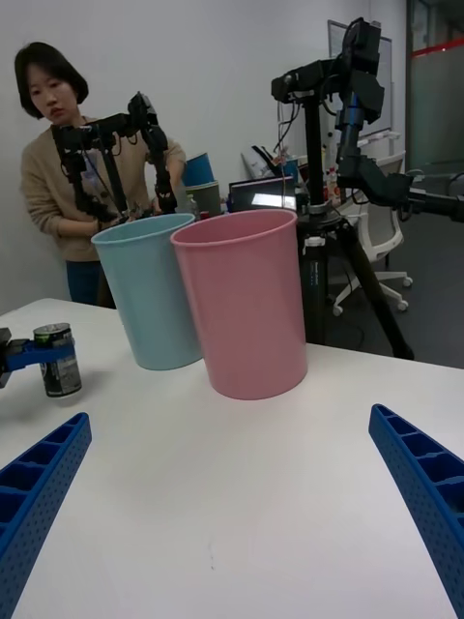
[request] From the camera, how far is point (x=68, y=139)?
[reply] 107 centimeters
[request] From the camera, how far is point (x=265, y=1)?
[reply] 259 centimeters
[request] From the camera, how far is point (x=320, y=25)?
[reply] 316 centimeters
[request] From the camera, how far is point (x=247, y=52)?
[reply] 250 centimeters
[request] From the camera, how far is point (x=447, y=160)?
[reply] 477 centimeters
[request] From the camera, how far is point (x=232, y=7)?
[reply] 235 centimeters
